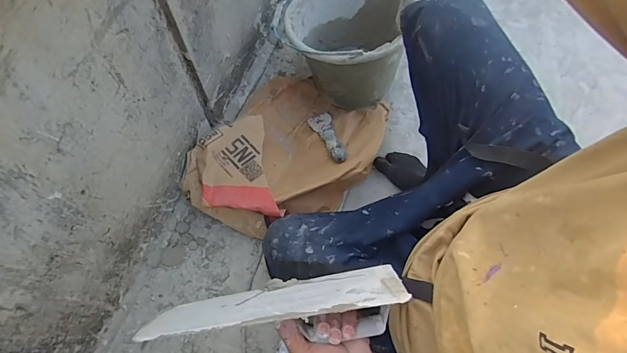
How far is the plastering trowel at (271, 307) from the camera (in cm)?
43.0
